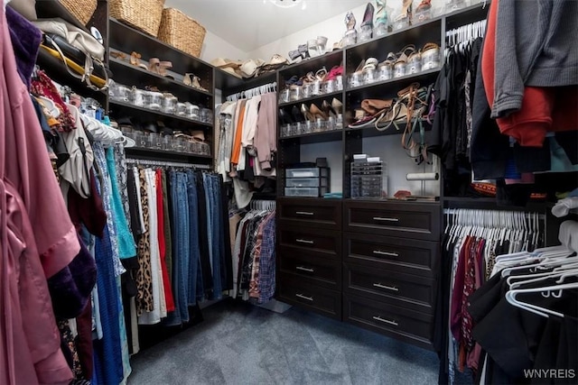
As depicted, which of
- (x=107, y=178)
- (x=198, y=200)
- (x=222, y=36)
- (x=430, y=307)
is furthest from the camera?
(x=222, y=36)

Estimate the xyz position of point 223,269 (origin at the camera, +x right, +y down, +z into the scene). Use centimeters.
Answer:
(-53, 62, 209)

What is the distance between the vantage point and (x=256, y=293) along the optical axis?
2053 mm

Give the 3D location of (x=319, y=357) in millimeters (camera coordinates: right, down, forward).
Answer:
(199, 1087, 1697)

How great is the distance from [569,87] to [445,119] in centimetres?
79

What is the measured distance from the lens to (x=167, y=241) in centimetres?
168

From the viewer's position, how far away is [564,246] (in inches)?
38.4

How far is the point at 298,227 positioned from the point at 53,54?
1650mm

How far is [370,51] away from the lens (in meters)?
1.86

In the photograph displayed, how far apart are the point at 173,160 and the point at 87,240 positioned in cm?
127

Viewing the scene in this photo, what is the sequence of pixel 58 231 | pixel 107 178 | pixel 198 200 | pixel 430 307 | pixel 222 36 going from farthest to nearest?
1. pixel 222 36
2. pixel 198 200
3. pixel 430 307
4. pixel 107 178
5. pixel 58 231

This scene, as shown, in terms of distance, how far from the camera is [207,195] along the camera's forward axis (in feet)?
6.53

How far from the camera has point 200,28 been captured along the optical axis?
217 cm

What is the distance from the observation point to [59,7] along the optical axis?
1.16 m

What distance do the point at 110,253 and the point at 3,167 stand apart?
75 centimetres

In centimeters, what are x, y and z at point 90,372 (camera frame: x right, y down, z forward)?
(-78, 71, 101)

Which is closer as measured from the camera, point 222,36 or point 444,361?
point 444,361

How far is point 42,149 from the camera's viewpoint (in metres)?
0.64

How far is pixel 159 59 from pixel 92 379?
6.77 ft

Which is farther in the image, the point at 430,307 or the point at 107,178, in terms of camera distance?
the point at 430,307

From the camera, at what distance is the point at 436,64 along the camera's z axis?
151cm

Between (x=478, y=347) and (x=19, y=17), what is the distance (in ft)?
6.77

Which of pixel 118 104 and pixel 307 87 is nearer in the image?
pixel 118 104
